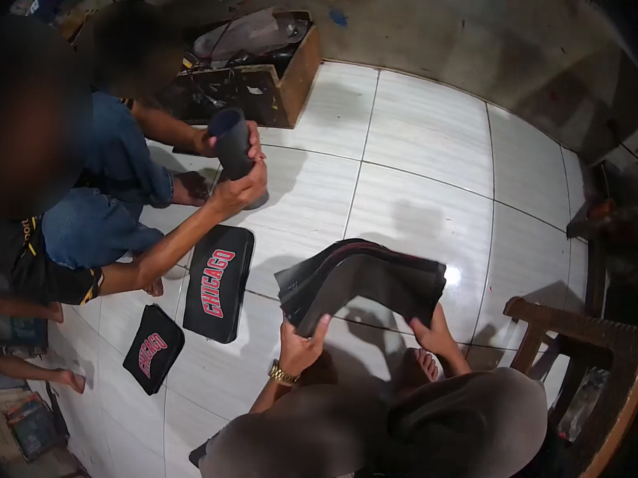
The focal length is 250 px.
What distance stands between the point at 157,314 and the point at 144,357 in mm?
170

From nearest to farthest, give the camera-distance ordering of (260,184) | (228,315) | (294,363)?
(294,363), (260,184), (228,315)

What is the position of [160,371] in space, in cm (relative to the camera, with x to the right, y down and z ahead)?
(-48.0, 40.7, 55.7)

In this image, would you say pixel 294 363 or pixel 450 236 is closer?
pixel 294 363

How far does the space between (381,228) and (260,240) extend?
299 mm

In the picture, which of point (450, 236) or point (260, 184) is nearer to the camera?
point (260, 184)

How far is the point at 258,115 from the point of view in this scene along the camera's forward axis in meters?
0.636

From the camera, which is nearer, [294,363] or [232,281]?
[294,363]

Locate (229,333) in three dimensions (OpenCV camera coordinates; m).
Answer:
(-0.224, 0.238, 0.555)

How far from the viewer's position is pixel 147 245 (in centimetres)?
49.7

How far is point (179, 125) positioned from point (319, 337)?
49.6 centimetres

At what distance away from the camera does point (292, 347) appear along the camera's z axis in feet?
1.211

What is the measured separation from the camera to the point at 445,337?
367mm

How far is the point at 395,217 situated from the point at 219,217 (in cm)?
40.9

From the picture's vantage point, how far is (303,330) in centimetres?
38.3

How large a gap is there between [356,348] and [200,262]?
0.447 meters

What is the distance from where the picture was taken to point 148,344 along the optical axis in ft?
1.846

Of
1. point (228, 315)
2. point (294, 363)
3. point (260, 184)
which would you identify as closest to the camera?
point (294, 363)

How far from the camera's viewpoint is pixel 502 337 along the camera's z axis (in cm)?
48.9

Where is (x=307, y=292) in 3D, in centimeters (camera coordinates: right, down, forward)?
(-1.6, 7.9, 35.5)

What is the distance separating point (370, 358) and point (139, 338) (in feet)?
2.247

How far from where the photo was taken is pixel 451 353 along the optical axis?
0.349m

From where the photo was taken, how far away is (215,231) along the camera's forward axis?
1.983 ft
